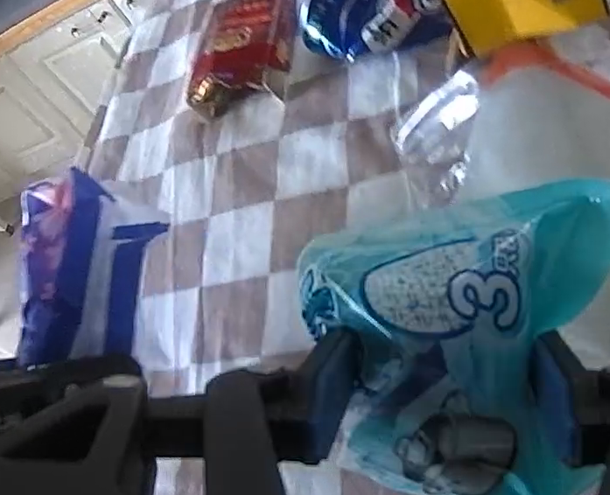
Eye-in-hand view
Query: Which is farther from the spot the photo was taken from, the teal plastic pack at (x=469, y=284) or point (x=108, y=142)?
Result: point (x=108, y=142)
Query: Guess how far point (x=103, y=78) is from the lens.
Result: approximately 1454 mm
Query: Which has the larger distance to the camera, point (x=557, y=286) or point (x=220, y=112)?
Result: point (x=220, y=112)
